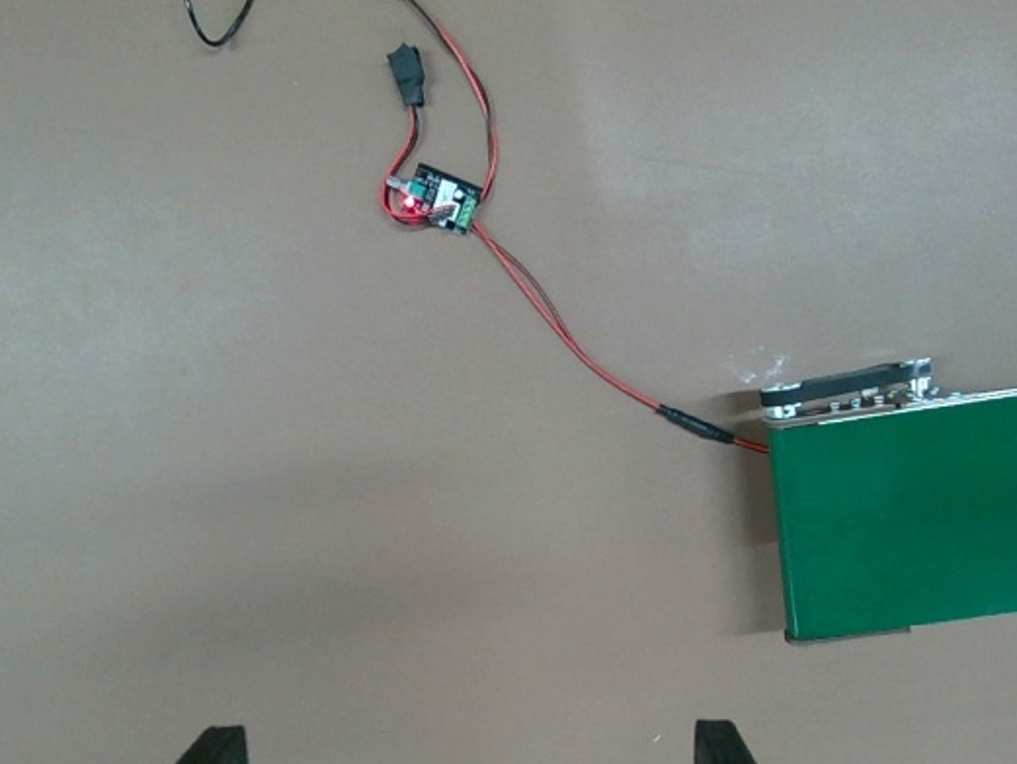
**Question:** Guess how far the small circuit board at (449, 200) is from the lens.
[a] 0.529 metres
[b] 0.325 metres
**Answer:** a

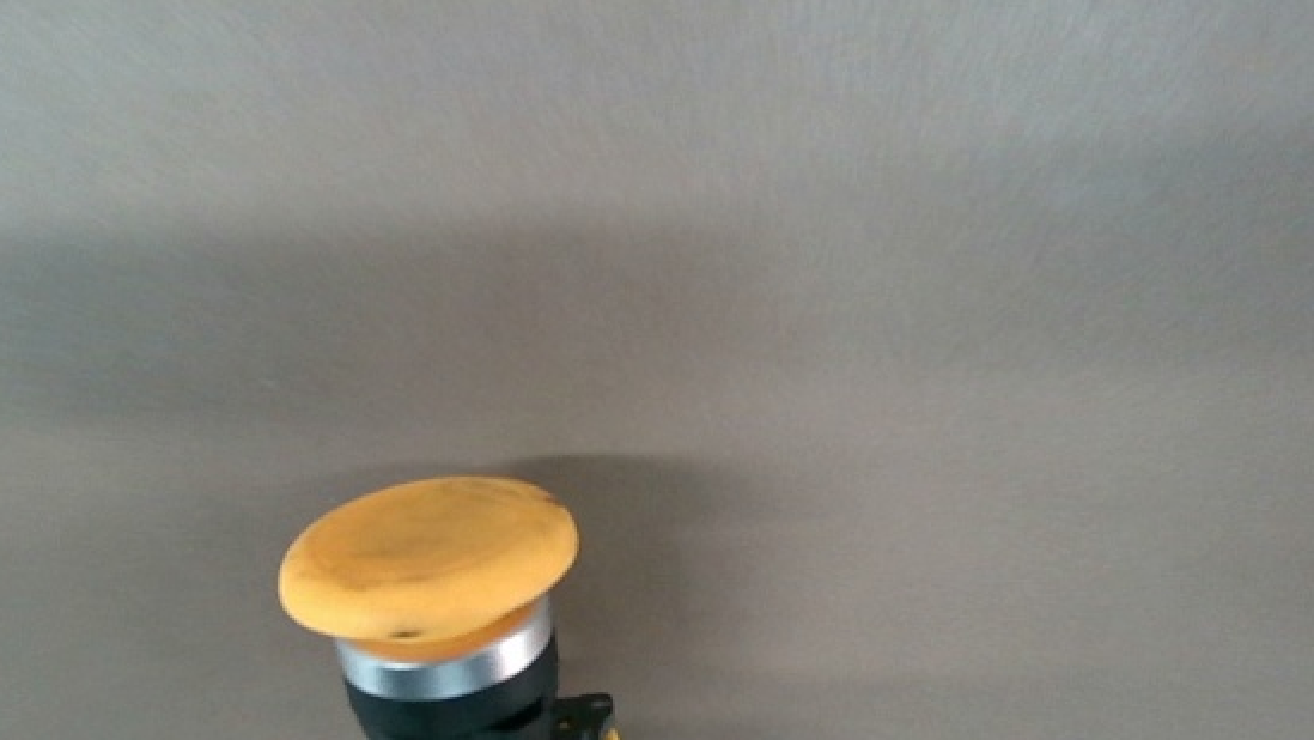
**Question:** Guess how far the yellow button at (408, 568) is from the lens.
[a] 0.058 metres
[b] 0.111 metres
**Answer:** b

